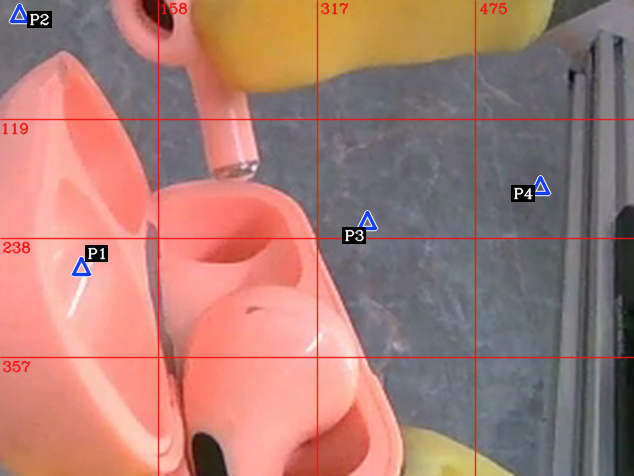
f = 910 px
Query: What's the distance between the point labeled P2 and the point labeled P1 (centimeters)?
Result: My estimate is 50.6cm.
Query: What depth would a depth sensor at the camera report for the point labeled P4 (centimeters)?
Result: Maybe 56.3cm.
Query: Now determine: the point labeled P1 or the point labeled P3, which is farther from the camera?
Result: The point labeled P3 sits farther back.
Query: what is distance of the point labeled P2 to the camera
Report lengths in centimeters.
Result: Depth: 53.3cm.
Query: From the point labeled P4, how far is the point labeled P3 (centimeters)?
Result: Estimated: 12.9cm.
